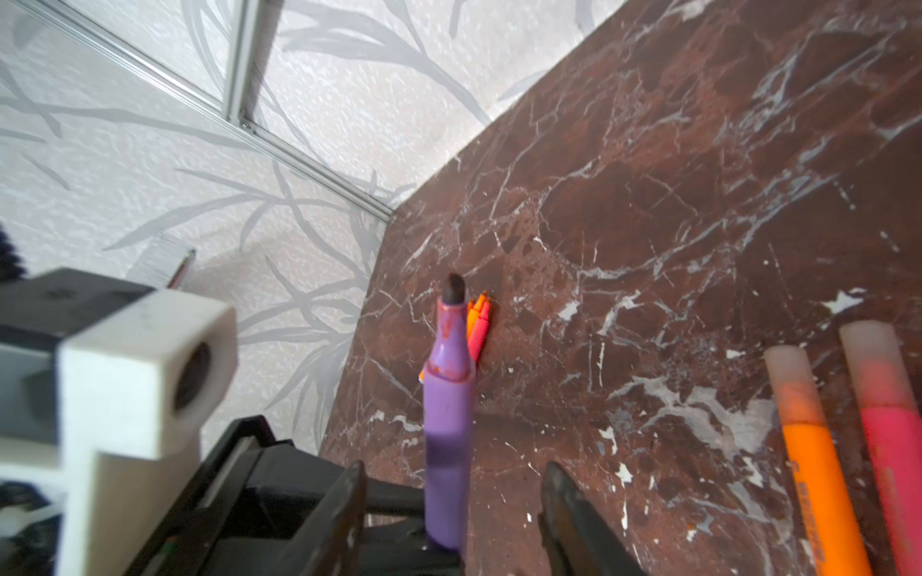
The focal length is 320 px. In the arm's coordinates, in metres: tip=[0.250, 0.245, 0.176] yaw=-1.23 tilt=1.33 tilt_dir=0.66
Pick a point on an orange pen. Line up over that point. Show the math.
Orange pen: pixel (808, 449)
Where the gripper would land: (452, 477)
Gap right in the picture ≈ 0.062 m
Gap up in the picture ≈ 0.019 m
Picture right, in the arm's axes = (cos(yaw), sin(yaw)) = (cos(-1.23), sin(-1.23)) = (0.334, -0.942)
Picture up, in the arm's axes = (-sin(yaw), cos(yaw)) = (0.942, 0.334)
Move = gap right * picture right + gap up * picture up = 0.062 * (0.334, -0.942) + 0.019 * (0.942, 0.334) = (0.039, -0.052) m
New position = tip + move = (0.250, 0.245) + (0.039, -0.052) = (0.289, 0.193) m
Distance to move = sqrt(0.039^2 + (-0.052)^2) = 0.065 m
Lined up before moving (within 0.02 m)? 0.065 >= 0.02, so no
